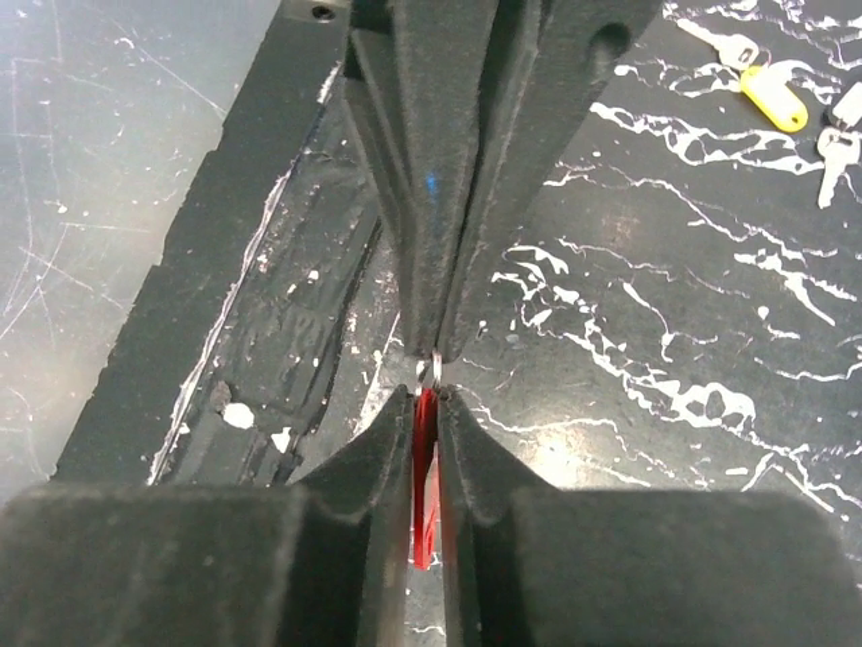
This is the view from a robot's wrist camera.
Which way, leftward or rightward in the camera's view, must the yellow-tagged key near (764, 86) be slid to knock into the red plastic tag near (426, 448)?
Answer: leftward
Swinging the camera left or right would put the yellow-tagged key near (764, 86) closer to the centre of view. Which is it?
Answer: right
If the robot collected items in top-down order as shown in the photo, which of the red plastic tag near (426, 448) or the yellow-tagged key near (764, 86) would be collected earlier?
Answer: the yellow-tagged key
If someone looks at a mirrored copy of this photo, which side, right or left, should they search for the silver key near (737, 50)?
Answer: left
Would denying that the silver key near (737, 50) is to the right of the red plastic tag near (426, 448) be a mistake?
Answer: yes
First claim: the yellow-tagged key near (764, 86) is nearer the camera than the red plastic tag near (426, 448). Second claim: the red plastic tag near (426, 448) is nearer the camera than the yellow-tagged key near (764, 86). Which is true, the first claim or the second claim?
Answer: the second claim
